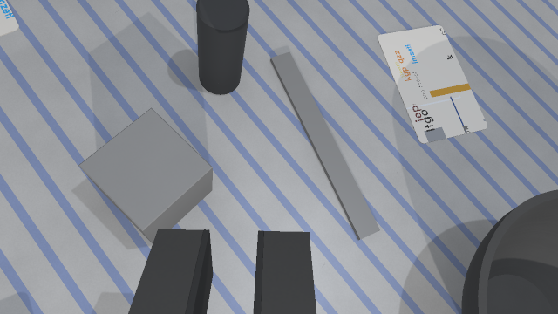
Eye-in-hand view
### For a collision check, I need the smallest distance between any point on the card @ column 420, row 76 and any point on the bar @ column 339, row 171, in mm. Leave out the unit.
56

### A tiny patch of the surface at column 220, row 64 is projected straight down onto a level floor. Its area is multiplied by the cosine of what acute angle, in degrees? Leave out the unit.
90

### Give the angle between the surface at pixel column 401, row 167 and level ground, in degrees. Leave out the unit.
0

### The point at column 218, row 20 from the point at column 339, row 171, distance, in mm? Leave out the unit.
115

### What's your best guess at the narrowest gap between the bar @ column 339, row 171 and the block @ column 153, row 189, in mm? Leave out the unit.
69

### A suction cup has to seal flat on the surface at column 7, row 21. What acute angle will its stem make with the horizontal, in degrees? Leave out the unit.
90

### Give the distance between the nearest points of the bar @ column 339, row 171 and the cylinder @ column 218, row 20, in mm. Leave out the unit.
23

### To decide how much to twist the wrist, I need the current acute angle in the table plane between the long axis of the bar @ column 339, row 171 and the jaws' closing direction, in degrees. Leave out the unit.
65

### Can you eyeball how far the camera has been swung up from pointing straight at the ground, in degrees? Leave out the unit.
22

